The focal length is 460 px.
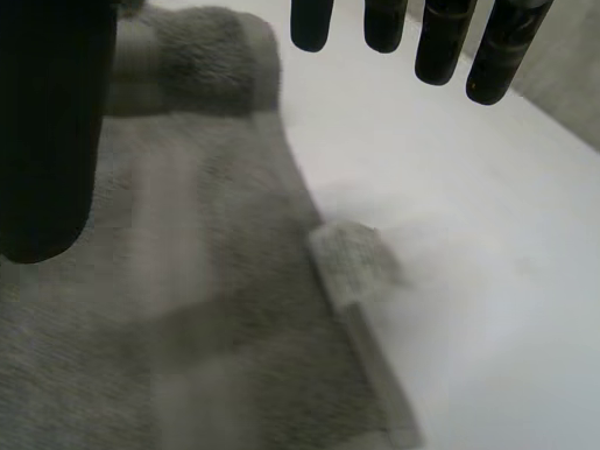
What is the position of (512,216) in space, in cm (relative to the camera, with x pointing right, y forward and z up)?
(19.7, 42.6, 0.8)

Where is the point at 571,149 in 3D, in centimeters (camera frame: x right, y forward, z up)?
(32.0, 53.7, 8.9)

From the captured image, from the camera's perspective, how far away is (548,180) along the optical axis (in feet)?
1.562

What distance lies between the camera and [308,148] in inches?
17.03

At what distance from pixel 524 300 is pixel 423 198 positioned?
11.9 cm

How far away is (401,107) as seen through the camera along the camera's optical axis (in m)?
0.491

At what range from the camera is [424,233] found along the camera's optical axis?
1.307ft

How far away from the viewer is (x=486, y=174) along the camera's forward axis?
45.5 centimetres

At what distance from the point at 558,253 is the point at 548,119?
0.805ft

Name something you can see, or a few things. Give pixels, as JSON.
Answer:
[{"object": "small sewn label", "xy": [352, 261]}]

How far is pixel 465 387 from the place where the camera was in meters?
0.326

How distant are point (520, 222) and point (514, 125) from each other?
0.536 ft

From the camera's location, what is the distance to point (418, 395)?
1.040 feet

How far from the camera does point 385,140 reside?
0.454 metres

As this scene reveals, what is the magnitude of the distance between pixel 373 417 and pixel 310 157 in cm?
22.7

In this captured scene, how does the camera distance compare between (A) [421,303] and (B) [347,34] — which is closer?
(A) [421,303]
